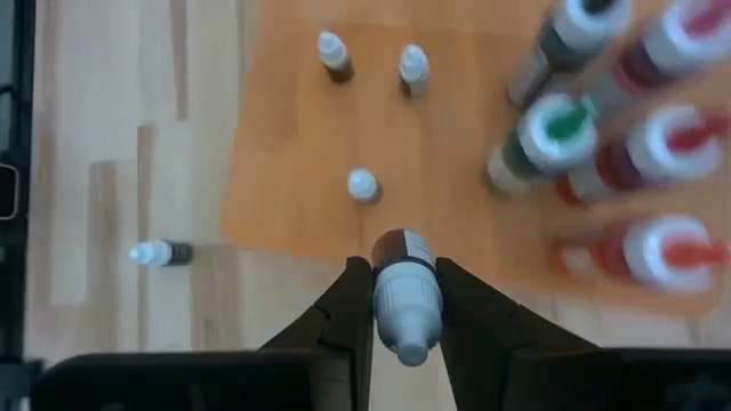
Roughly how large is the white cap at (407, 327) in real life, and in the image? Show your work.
Physical size ≈ 2.3 cm
Edge pixels: (407, 262), (407, 364)
Apparent size = 364 − 262 = 102 px
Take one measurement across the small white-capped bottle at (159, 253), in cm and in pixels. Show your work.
Physical size ≈ 4.4 cm
Edge pixels: (128, 253), (192, 253)
Apparent size = 192 − 128 = 64 px
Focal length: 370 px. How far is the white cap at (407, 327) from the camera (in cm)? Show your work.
Depth = focal length × physical size ÷ apparent size = 370 × 2.3 ÷ 102 = 8.3 cm
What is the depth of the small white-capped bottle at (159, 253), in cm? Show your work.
Depth = focal length × physical size ÷ apparent size = 370 × 4.4 ÷ 64 = 25.4 cm
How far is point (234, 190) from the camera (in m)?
0.276
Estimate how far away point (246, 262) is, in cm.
26.8
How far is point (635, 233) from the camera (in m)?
0.161
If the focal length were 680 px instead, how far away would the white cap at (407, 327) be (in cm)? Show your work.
Depth = focal length × physical size ÷ apparent size = 680 × 2.3 ÷ 102 = 15.3 cm
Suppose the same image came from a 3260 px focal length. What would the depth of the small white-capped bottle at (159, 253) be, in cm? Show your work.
Depth = focal length × physical size ÷ apparent size = 3260 × 4.4 ÷ 64 = 224.1 cm
